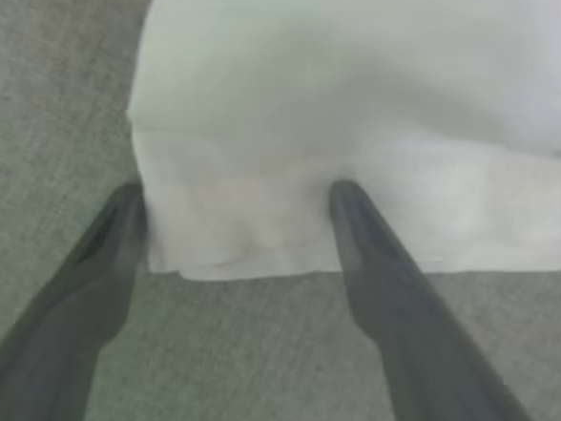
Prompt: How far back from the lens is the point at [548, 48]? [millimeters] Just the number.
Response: 91

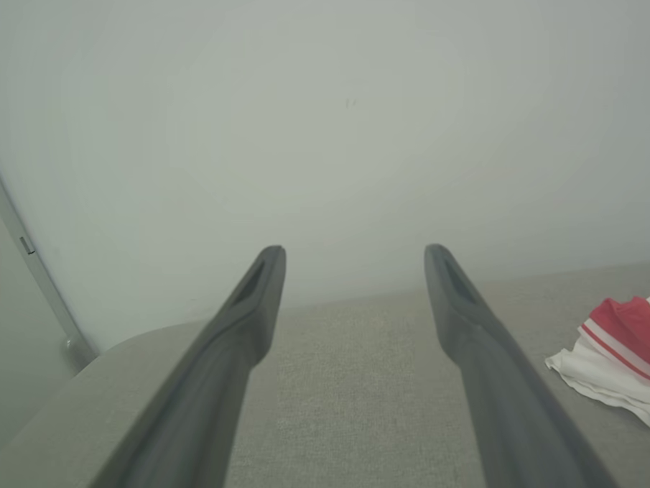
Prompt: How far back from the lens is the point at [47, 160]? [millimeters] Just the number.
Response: 664

